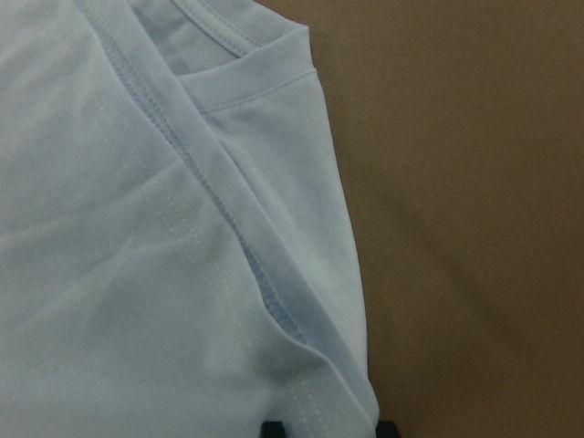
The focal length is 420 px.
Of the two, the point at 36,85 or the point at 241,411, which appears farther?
the point at 36,85

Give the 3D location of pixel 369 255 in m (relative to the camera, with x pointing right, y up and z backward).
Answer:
(0.029, -0.014, -0.161)

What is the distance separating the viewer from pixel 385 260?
6.32 inches

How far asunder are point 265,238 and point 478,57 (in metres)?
0.11

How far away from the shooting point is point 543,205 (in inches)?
6.37

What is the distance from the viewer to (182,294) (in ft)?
0.52

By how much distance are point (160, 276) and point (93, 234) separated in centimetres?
3.2

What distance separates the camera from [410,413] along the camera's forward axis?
151 mm

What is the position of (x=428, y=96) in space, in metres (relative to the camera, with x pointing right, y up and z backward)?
(0.055, 0.049, -0.171)

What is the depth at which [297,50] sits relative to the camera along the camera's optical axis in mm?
174

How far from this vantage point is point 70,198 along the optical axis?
0.17 m

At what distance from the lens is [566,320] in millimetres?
155

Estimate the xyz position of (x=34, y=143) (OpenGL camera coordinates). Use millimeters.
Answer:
(-106, 30, -172)

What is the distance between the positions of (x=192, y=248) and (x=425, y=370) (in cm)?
9.7

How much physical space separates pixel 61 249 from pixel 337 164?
0.11m

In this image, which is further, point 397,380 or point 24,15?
point 24,15

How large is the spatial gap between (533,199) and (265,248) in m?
0.10

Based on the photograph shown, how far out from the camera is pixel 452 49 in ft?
0.57

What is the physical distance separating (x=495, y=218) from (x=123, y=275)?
0.473ft

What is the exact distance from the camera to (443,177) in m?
0.17
